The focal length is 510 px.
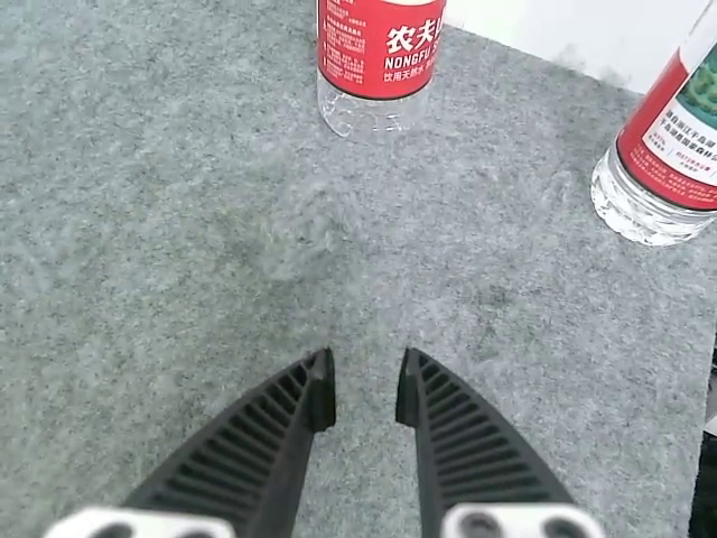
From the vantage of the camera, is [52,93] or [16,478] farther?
[52,93]

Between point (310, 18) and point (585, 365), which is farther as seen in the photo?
point (310, 18)

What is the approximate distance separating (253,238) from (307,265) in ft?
0.110

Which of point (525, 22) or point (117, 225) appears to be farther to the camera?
point (525, 22)

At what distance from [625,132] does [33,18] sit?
0.389m

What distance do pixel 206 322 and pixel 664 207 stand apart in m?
0.239

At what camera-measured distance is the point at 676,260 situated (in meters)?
0.287

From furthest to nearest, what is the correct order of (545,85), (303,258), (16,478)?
(545,85)
(303,258)
(16,478)

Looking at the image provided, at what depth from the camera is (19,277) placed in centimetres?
26.0

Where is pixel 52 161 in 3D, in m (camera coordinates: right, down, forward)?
(-0.174, -0.059, 0.295)

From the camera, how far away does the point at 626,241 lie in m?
0.292

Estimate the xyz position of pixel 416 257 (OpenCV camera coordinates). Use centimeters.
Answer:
(3.4, -0.4, 27.8)

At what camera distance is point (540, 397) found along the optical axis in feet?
0.808

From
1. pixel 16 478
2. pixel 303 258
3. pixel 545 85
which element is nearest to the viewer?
pixel 16 478

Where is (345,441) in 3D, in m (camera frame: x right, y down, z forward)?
(-0.004, 0.080, 0.231)

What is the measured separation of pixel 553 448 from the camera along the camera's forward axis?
235 millimetres

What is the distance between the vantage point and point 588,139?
0.329m

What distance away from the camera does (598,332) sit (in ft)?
0.861

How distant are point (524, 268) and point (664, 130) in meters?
0.093

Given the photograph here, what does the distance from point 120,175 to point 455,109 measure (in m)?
0.211

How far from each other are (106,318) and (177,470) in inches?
7.39

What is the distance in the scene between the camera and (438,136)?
12.66 inches

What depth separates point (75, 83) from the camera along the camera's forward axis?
32.2 centimetres
